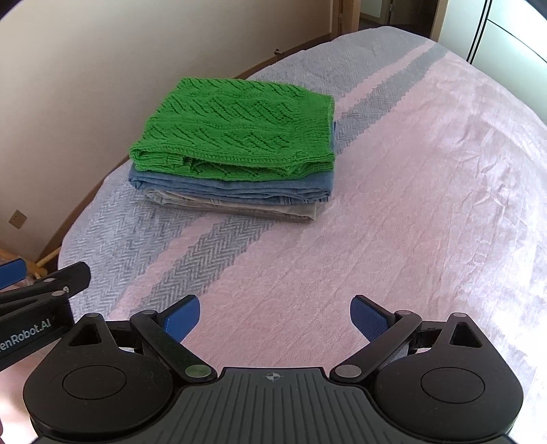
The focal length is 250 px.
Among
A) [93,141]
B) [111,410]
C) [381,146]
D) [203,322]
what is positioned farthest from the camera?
[93,141]

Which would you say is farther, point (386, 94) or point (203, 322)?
point (386, 94)

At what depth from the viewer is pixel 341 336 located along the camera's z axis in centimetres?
32.4

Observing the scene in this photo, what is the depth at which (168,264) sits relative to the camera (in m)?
0.371

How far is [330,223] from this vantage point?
409mm

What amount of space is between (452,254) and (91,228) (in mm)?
673

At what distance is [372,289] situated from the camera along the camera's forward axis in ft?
1.184

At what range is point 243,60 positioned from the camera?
4.527 ft

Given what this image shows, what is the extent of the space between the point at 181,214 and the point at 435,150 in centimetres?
54.7

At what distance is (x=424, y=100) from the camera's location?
0.518 metres

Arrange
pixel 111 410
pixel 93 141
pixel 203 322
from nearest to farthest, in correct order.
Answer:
pixel 111 410
pixel 203 322
pixel 93 141

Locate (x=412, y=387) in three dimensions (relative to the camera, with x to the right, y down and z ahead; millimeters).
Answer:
(34, 37, 48)

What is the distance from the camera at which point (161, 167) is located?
13.14 inches

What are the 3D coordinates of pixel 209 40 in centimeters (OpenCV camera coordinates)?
(-36.3, -112.1, 110.2)

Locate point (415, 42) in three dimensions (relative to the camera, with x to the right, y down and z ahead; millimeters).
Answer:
(569, -780, 675)

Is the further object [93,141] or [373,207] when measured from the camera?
[93,141]

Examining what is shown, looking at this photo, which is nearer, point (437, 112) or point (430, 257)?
point (430, 257)

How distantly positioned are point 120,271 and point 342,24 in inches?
87.42

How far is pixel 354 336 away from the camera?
32.5cm

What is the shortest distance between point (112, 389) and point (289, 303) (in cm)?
31.2

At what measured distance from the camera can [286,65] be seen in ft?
1.841

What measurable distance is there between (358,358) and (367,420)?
24mm

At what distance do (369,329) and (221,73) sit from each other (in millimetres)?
1686
